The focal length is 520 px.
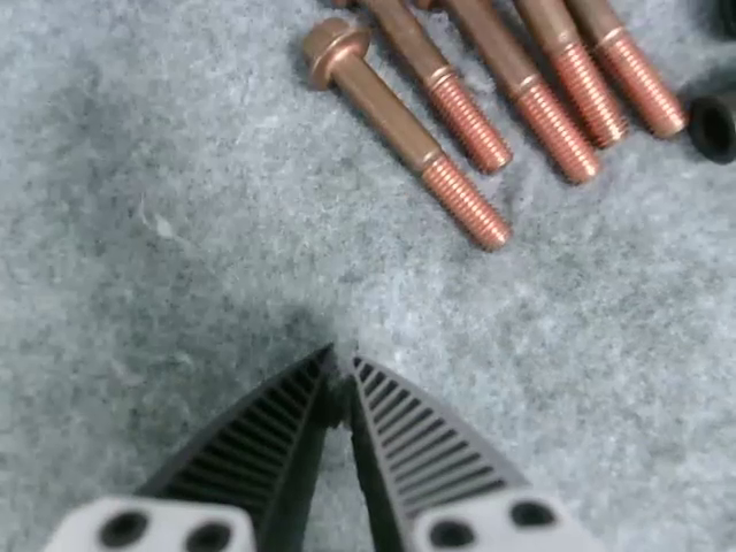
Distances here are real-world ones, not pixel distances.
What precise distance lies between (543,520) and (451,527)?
13 mm

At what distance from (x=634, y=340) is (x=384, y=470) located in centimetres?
7.8

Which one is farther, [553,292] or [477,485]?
[553,292]

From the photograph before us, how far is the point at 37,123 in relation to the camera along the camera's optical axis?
16.2 centimetres

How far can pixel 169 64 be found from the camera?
15.6cm

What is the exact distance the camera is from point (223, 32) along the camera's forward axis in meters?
0.154

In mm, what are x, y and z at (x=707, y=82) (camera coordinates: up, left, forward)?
(49, -87, 132)

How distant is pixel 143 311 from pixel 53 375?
0.109 feet

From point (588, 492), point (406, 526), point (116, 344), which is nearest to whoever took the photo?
point (406, 526)

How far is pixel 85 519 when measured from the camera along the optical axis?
0.071 meters

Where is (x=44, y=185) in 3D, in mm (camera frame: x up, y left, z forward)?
(28, 99, 159)

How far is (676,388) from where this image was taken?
127 millimetres

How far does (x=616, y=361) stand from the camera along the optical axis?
0.130m

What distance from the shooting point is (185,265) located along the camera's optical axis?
14.8 cm

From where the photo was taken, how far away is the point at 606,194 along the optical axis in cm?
13.4

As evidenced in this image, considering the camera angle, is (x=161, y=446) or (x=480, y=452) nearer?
(x=480, y=452)

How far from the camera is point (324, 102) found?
147mm

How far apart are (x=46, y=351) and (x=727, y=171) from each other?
191 millimetres

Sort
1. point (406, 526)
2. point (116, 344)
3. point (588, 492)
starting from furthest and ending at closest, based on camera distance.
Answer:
1. point (116, 344)
2. point (588, 492)
3. point (406, 526)

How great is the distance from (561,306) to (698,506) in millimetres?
57

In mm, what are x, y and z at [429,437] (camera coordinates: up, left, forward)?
(-29, -11, 94)

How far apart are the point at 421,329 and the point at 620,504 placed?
0.209 ft

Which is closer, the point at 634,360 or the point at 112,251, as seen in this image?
the point at 634,360
